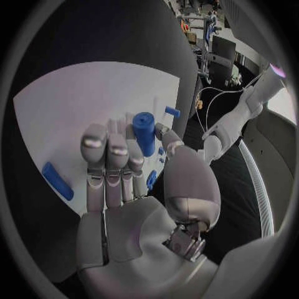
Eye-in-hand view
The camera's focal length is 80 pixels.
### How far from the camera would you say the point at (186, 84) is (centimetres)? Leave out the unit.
33.0

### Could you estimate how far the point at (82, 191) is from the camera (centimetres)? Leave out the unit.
10.9

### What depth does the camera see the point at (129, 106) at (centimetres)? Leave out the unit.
13.5

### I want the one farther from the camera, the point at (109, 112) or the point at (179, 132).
point at (179, 132)

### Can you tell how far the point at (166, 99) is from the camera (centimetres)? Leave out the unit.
22.5

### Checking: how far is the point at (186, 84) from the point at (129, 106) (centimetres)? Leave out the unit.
34.7

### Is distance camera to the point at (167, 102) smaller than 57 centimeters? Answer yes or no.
Yes

